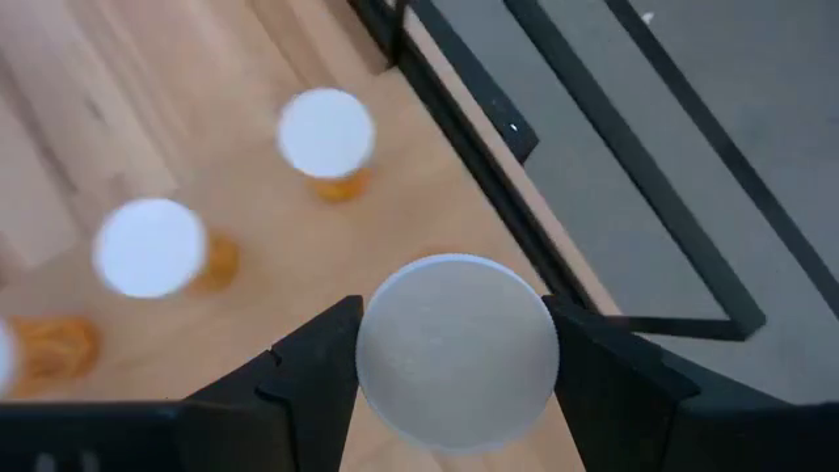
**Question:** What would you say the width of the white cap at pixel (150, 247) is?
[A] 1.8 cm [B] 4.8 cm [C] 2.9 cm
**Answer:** [B]

